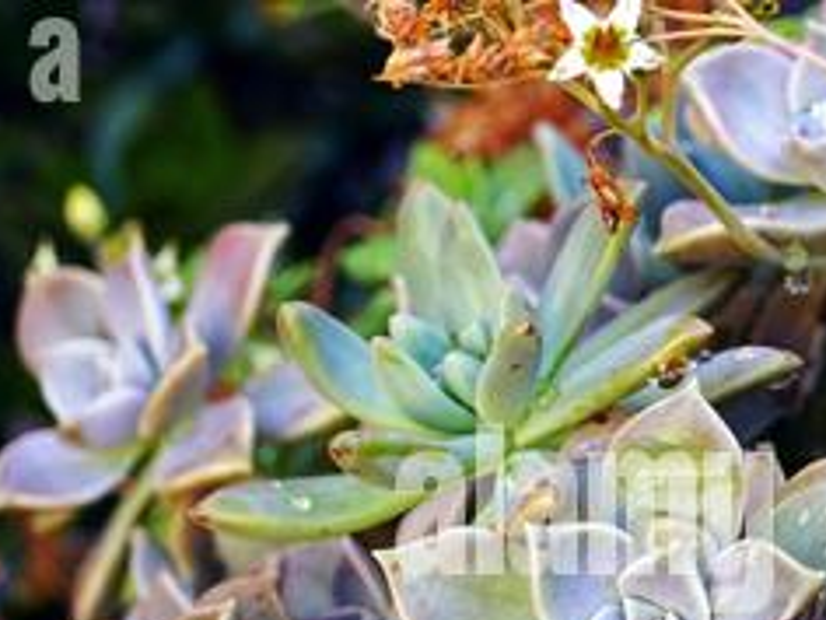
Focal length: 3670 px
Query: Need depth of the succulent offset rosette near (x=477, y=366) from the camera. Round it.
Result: 27 in
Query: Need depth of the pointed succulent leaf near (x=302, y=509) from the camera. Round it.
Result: 26 in
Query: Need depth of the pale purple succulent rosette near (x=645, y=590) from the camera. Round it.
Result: 25 in
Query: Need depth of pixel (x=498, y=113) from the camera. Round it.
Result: 34 in
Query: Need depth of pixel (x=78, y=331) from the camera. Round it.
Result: 32 in
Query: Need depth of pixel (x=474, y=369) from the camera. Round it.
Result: 27 in
